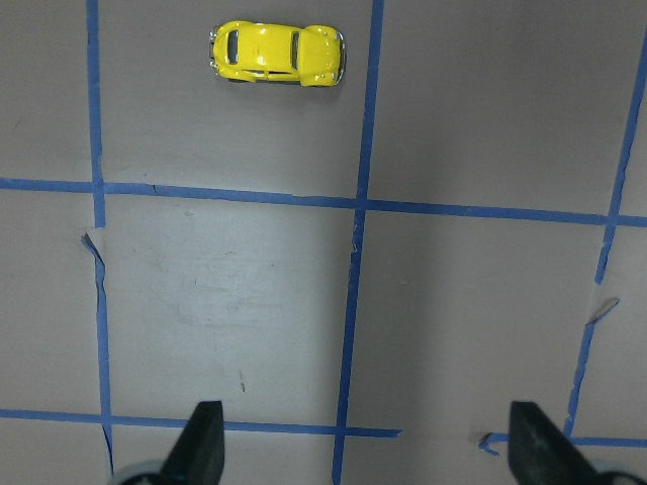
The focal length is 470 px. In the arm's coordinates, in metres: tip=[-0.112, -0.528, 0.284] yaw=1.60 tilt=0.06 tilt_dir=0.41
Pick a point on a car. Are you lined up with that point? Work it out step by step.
Car: at (248, 51)
Spot straight below the gripper: (333, 251)
Gap right in the picture: about -0.067 m
Gap up in the picture: about 0.174 m
Picture right, in the arm's axes = (cos(yaw), sin(yaw)) = (cos(1.60), sin(1.60)) = (-0.029, 1.000)
Picture up, in the arm's axes = (-sin(yaw), cos(yaw)) = (-1.000, -0.029)
Move = gap right * picture right + gap up * picture up = -0.067 * (-0.029, 1.000) + 0.174 * (-1.000, -0.029) = (-0.172, -0.072) m
Target = tip + move = (-0.112, -0.528) + (-0.172, -0.072) = (-0.284, -0.600) m
Distance to move = sqrt((-0.172)^2 + (-0.072)^2) = 0.186 m
Lined up (within 0.02 m)? 0.186 >= 0.02, so no
